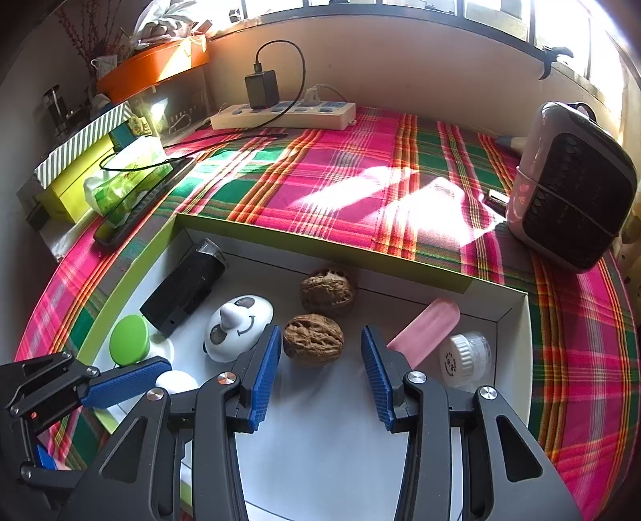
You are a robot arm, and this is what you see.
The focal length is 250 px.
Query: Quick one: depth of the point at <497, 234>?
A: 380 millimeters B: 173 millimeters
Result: B: 173 millimeters
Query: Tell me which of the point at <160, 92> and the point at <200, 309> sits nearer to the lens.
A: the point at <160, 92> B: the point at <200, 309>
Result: B: the point at <200, 309>
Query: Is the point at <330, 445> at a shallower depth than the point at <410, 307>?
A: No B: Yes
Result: B: Yes
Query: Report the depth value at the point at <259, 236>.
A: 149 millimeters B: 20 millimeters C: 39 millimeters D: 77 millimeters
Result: A: 149 millimeters
